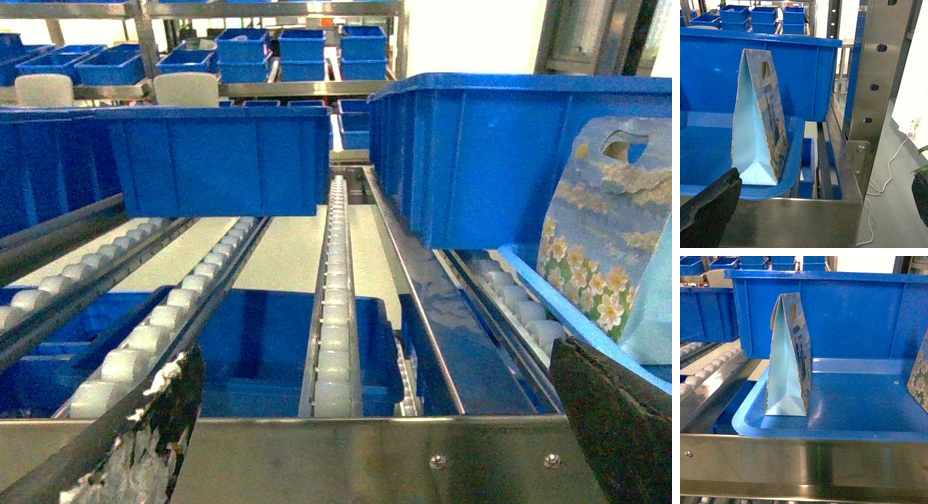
fingertips → the flower gift bag seen at [604, 240]: 302 mm
